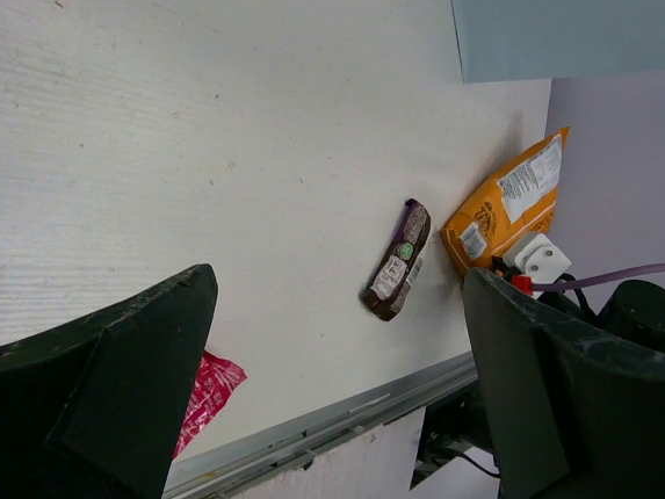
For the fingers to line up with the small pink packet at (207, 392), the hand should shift 8.5 centimeters left.
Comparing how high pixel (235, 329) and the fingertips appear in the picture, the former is lower.
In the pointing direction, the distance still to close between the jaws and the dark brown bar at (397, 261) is 17.6 centimeters.
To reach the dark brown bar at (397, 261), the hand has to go right.
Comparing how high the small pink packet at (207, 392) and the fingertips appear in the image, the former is lower.
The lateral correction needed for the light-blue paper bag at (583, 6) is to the right.
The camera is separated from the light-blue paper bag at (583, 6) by 41.9 centimeters.
